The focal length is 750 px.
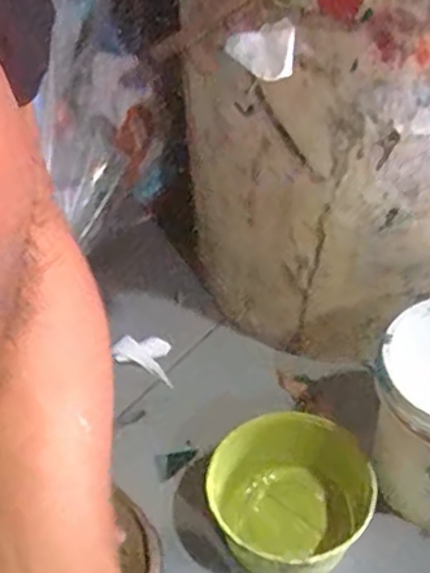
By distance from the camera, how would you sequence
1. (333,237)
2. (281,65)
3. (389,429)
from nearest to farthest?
(281,65) → (389,429) → (333,237)

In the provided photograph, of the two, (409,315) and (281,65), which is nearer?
(281,65)

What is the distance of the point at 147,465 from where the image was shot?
1.909 feet

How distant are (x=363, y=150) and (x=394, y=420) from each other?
0.582ft

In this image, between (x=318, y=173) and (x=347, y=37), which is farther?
(x=318, y=173)

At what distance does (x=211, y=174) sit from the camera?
0.595m

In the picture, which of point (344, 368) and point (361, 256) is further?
point (344, 368)

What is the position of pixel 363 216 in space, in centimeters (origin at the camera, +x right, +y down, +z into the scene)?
(10.6, -5.0, 52.9)

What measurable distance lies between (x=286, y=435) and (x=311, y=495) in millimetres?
64

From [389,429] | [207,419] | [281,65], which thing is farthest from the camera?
[207,419]

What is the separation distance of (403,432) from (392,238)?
0.149 meters

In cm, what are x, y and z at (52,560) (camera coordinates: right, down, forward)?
(-7.1, 12.0, 33.1)

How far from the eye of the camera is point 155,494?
0.561 metres

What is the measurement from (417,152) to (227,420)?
10.39 inches

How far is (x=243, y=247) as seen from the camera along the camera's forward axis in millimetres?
611

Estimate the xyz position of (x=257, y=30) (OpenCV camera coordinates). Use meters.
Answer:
(0.025, -0.147, 0.433)

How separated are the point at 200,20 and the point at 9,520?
0.331 meters

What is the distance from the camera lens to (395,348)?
496 mm

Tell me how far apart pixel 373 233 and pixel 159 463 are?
9.52 inches

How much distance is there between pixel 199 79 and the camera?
54.2cm

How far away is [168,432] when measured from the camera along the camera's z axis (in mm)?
605

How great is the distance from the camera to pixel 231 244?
61.9 centimetres

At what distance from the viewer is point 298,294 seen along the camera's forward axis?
60.0 cm
